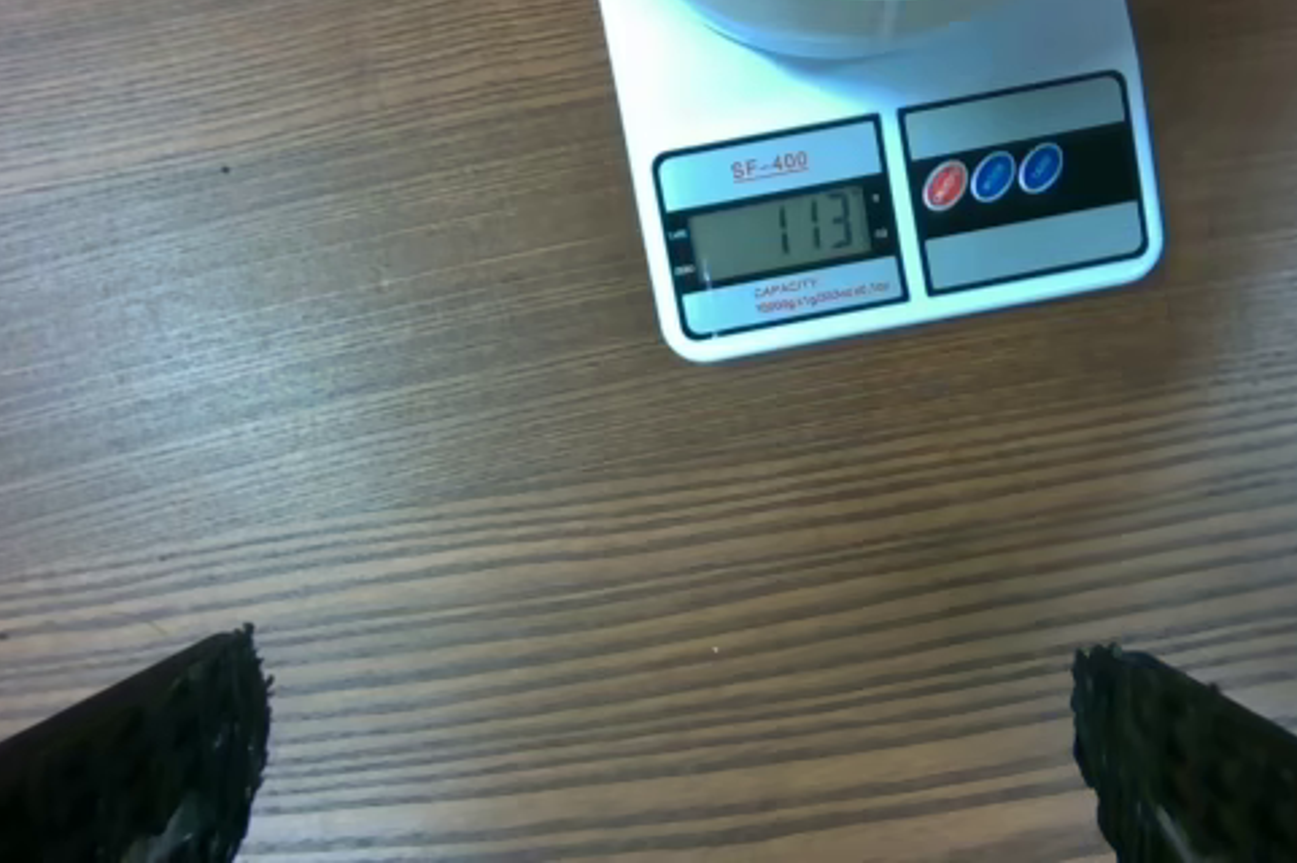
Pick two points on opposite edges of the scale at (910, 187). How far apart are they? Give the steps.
True size ≈ 15.1 cm
Edge pixels: (627, 141), (1134, 48)
Size in the image = √((1134 - 627)² + (141 - 48)²) = 515 px
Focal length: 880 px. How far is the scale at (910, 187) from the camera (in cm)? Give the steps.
Depth = focal length × true size / size in the image = 880 × 15.1 / 515 = 25.8 cm
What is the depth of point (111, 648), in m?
0.27
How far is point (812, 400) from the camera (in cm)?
27.4
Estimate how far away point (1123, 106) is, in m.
0.26
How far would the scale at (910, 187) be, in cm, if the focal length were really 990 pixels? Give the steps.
Depth = focal length × true size / size in the image = 990 × 15.1 / 515 = 29.0 cm
